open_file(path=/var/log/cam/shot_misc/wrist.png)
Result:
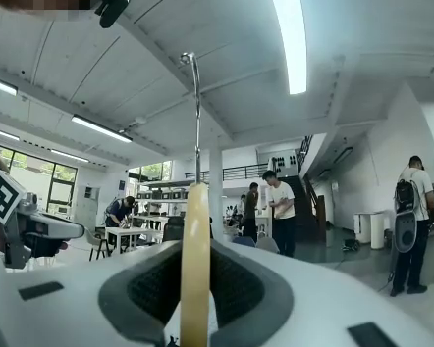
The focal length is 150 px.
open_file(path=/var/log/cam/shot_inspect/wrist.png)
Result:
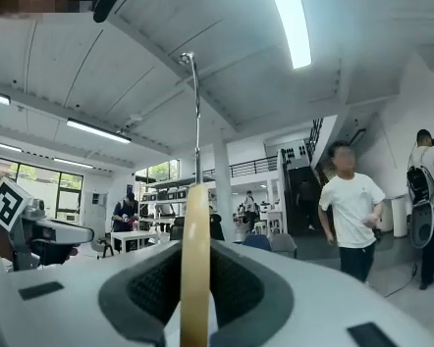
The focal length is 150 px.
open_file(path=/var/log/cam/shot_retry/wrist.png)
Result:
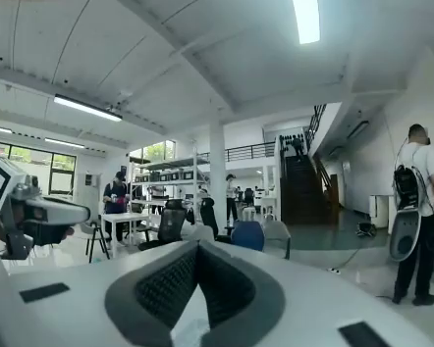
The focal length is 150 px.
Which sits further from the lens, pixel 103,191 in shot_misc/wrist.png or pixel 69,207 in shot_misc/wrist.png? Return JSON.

{"result": "pixel 103,191 in shot_misc/wrist.png"}

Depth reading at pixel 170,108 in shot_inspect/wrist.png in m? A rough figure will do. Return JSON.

{"result_m": 2.2}

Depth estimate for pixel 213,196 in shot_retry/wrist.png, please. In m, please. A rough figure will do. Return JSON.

{"result_m": 2.7}

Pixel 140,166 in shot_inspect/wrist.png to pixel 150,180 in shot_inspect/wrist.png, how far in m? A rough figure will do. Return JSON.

{"result_m": 0.9}

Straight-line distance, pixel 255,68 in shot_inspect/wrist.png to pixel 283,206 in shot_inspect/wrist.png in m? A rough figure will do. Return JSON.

{"result_m": 3.4}

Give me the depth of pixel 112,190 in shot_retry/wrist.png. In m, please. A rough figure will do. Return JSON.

{"result_m": 2.6}

